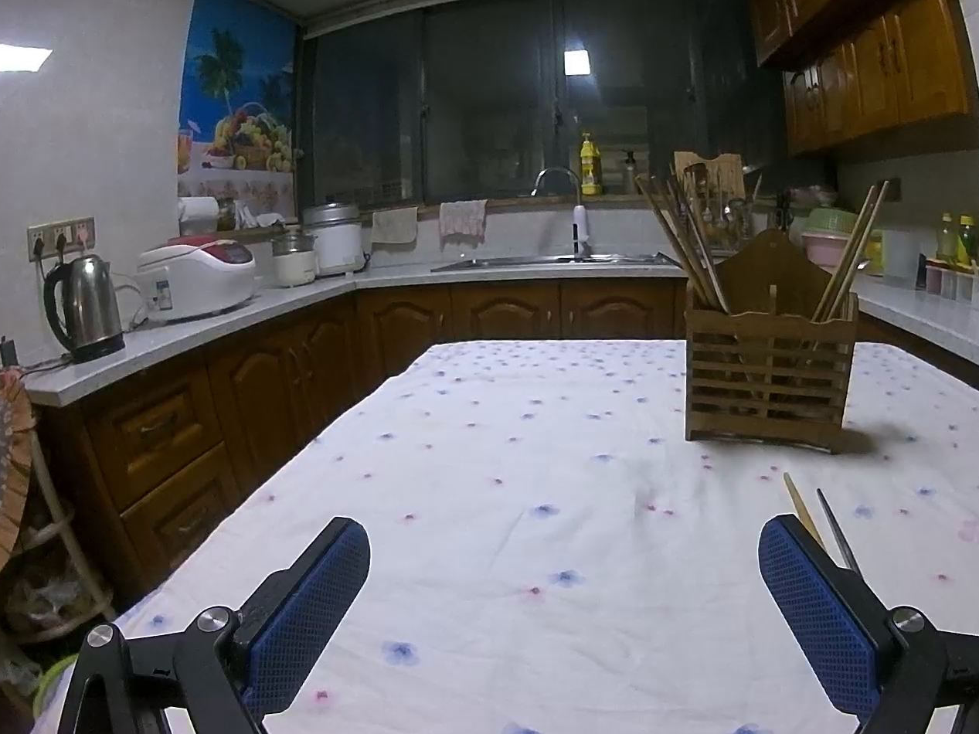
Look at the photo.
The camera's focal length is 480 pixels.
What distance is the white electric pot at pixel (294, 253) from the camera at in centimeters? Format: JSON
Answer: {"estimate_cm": 147}
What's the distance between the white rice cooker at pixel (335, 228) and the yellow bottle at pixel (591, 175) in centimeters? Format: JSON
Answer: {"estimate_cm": 104}
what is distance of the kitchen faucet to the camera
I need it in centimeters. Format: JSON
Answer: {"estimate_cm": 180}
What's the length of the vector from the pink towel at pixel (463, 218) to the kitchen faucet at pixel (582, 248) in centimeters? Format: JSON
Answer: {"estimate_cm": 54}
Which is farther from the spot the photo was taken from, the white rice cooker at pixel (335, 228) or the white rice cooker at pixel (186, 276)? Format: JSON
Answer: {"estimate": "white rice cooker at pixel (335, 228)"}
